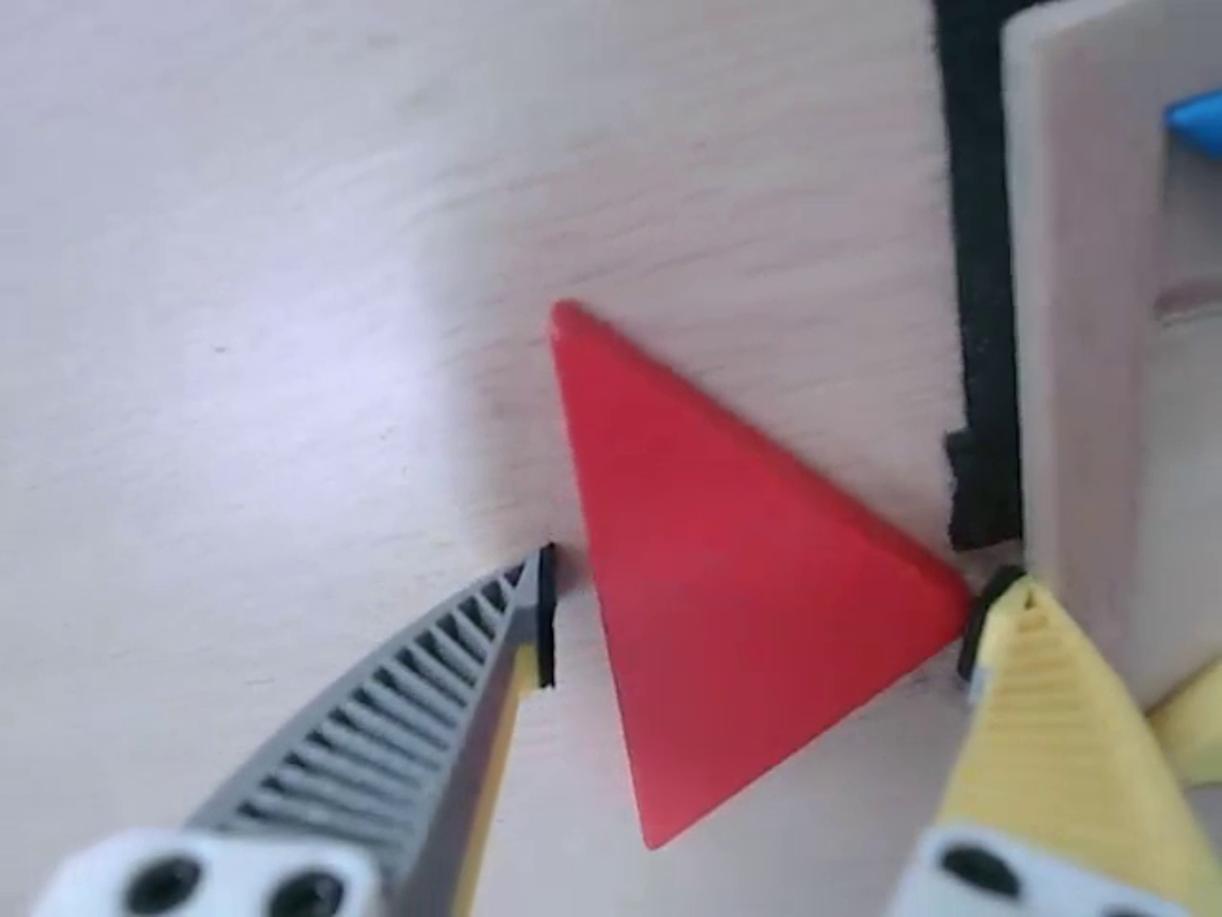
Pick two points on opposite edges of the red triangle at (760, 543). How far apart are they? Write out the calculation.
True size ≈ 3.8 cm
Edge pixels: (593, 577), (883, 519)
Size in the image = sqrt((883 - 593)^2 + (577 - 519)^2) = 296 px
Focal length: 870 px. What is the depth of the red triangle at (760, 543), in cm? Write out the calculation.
Depth = focal length * true size / size in the image = 870 * 3.8 / 296 = 11.2 cm
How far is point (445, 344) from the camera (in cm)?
9.6
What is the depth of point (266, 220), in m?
0.088
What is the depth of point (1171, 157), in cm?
8.2
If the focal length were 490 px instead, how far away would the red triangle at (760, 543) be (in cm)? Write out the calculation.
Depth = focal length * true size / size in the image = 490 * 3.8 / 296 = 6.3 cm
